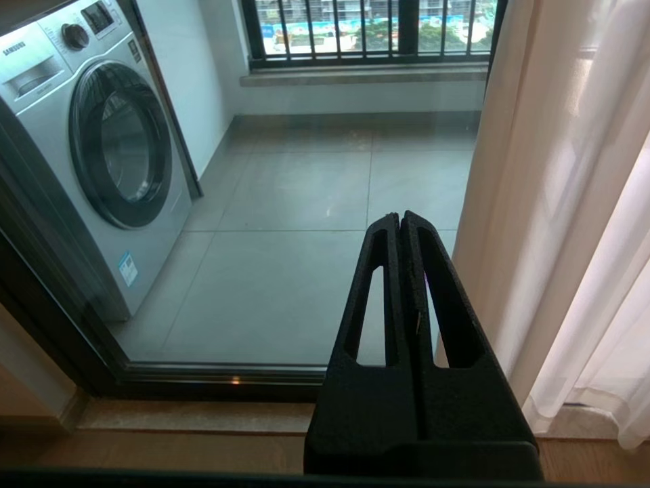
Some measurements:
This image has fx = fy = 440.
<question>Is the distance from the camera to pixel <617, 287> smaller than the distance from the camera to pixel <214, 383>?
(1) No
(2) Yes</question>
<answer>2</answer>
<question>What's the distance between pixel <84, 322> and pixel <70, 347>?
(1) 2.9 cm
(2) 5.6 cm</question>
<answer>2</answer>
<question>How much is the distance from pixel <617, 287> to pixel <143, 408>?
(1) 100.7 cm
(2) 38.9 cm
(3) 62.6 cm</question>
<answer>1</answer>
